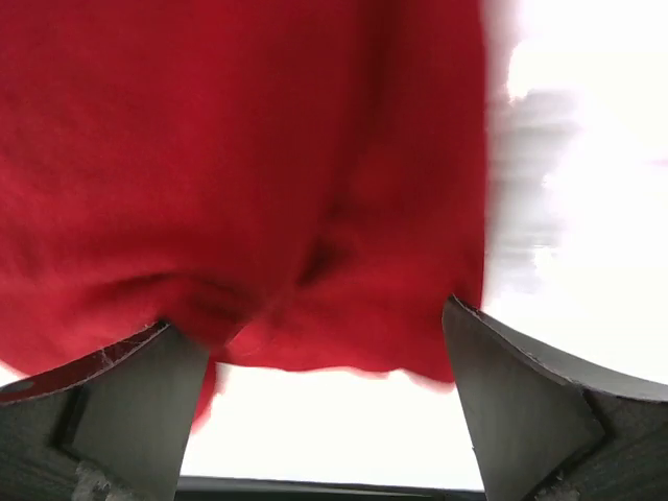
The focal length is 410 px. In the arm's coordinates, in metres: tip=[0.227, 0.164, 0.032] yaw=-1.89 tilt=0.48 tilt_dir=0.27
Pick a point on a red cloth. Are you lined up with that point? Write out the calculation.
Red cloth: pixel (254, 174)
Where the gripper would land: (329, 303)
Offset right in the picture ≈ -0.020 m
Offset up in the picture ≈ 0.051 m
Picture right, in the arm's axes = (cos(yaw), sin(yaw)) = (cos(-1.89), sin(-1.89)) = (-0.314, -0.949)
Picture up, in the arm's axes = (-sin(yaw), cos(yaw)) = (0.949, -0.314)
Move = offset right * picture right + offset up * picture up = -0.020 * (-0.314, -0.949) + 0.051 * (0.949, -0.314) = (0.055, 0.003) m
New position = tip + move = (0.227, 0.164) + (0.055, 0.003) = (0.282, 0.167) m
Length of the move = sqrt(0.055^2 + 0.003^2) = 0.055 m
Lined up (within 0.02 m)? 0.055 >= 0.02, so no
